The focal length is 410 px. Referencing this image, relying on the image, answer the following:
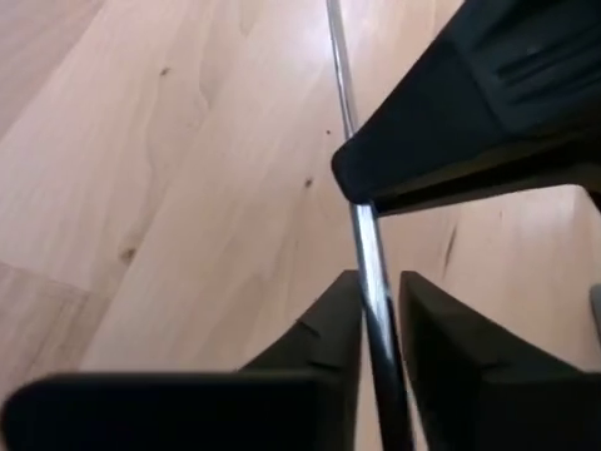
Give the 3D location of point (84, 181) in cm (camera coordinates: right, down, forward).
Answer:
(-6.7, -1.4, 13.3)

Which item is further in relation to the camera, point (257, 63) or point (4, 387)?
point (257, 63)

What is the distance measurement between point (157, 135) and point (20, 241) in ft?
0.174

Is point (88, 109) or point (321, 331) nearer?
point (321, 331)

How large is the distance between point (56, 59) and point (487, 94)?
134mm

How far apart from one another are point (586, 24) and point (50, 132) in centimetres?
14.2

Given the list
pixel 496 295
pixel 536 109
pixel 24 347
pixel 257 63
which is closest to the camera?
pixel 536 109

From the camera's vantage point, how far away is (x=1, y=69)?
0.424ft

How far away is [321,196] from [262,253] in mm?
39

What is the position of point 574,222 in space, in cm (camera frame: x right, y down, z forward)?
(20.7, -0.2, 28.9)

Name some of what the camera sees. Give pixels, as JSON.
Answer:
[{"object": "thin shaft", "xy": [359, 238]}]

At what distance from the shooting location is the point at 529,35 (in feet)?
0.224

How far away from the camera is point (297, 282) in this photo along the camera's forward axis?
16.2cm

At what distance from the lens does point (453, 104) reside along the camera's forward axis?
75 mm

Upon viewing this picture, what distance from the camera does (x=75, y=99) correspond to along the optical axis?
0.451 ft

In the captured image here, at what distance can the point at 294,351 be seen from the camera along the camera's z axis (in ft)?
0.210

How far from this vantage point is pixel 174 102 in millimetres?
154

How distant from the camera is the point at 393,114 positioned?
8.2 centimetres
